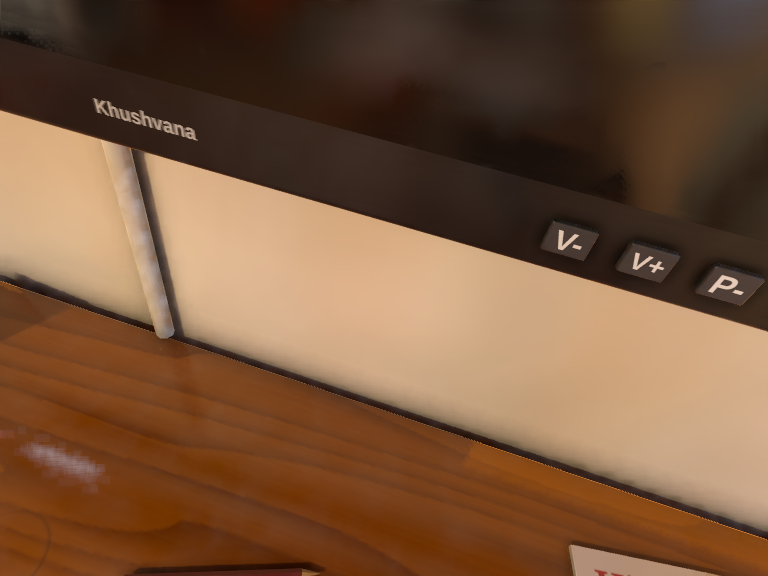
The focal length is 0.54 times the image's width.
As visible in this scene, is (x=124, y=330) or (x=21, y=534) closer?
(x=21, y=534)

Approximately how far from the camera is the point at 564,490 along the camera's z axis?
44.5 centimetres

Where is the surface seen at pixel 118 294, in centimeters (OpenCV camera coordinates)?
(-31.9, 0.8, 51.5)

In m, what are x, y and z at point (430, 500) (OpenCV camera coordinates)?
(0.045, 0.206, 0.415)

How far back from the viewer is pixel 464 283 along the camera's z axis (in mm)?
367

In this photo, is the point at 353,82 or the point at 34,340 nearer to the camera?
the point at 353,82

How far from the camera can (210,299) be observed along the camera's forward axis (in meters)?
0.473

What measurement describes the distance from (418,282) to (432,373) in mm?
118

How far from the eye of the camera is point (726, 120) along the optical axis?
0.176m

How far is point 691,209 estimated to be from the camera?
0.657 ft

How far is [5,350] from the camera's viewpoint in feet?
1.526

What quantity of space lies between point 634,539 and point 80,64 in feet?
1.919

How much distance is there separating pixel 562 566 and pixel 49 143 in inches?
24.09

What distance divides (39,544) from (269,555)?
0.592ft

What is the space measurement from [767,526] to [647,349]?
289 millimetres

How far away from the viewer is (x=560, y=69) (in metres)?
0.181

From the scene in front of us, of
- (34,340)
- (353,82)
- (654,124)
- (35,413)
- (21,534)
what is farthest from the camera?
(34,340)

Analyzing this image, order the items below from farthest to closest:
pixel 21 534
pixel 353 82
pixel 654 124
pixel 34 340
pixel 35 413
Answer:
pixel 34 340 > pixel 35 413 > pixel 21 534 > pixel 353 82 > pixel 654 124

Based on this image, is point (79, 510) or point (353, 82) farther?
point (79, 510)

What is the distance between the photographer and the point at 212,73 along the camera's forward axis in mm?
223

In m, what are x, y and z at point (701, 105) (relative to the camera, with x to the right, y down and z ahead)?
(0.130, -0.075, 0.175)

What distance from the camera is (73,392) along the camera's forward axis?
1.448 feet

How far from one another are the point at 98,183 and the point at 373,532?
41.7cm
